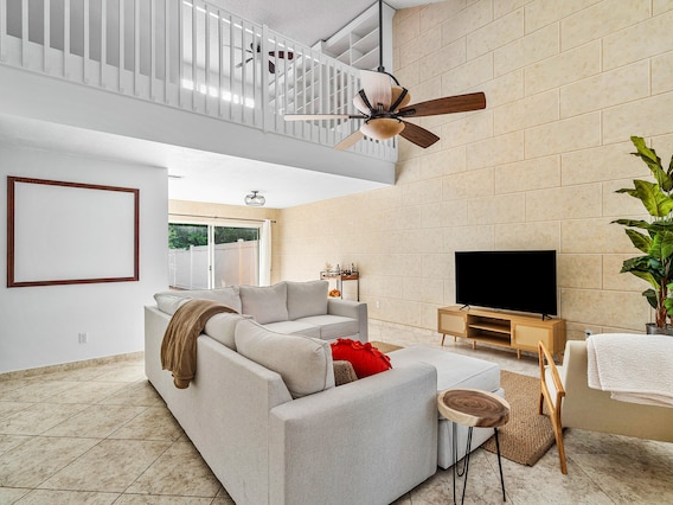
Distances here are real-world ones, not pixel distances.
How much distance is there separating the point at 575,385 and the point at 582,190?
2.49m

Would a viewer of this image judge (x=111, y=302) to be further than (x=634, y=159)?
Yes

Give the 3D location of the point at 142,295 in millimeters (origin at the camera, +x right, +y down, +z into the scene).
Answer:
(-2255, 504, 4115)

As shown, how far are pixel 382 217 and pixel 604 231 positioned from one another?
9.96 feet

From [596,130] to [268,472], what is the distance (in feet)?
13.4

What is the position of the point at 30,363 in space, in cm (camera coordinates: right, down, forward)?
(-296, 107, 344)

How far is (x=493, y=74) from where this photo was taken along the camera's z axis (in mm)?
4234

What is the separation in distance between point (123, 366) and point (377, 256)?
378cm

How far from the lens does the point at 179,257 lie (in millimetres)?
7766

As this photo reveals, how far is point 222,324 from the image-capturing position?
2.02m

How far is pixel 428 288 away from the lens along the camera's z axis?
16.5 ft

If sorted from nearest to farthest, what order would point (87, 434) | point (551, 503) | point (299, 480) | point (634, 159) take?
point (299, 480)
point (551, 503)
point (87, 434)
point (634, 159)

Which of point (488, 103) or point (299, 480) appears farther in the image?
point (488, 103)

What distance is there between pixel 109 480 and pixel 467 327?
363cm

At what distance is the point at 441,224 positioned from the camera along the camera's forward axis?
4826 millimetres

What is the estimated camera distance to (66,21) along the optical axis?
2.69 metres

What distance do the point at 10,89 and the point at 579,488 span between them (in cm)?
439

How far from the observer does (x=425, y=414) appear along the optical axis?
5.66ft

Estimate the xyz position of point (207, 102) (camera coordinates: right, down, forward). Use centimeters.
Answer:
(-125, -146, 342)

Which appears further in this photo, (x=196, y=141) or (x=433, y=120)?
(x=433, y=120)

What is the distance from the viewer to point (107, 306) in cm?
388

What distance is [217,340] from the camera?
200 cm

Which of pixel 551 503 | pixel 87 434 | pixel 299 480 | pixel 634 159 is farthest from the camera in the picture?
pixel 634 159
